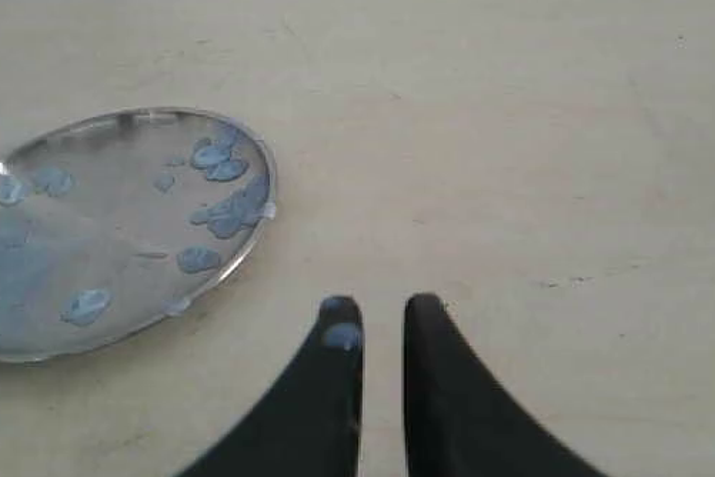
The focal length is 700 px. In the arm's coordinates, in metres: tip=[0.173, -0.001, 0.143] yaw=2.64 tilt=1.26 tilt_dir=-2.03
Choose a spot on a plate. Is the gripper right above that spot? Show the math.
Plate: pixel (76, 256)
Spot straight below the gripper: below the image
Error right in the image ≈ -0.182 m
Error up in the image ≈ 0.189 m
Image right, in the arm's axes = (cos(yaw), sin(yaw)) = (cos(2.64), sin(2.64)) = (-0.877, 0.481)
Image up, in the arm's axes = (-sin(yaw), cos(yaw)) = (-0.481, -0.877)
Move = error right × image right + error up × image up = -0.182 × (-0.877, 0.481) + 0.189 × (-0.481, -0.877) = (0.069, -0.253) m
Goal = tip + move = (0.173, -0.001) + (0.069, -0.253) = (0.242, -0.254) m
Length of the move = √(0.069² + (-0.253)²) = 0.262 m
Lined up (within 0.02 m)? 0.262 ≥ 0.02, so no
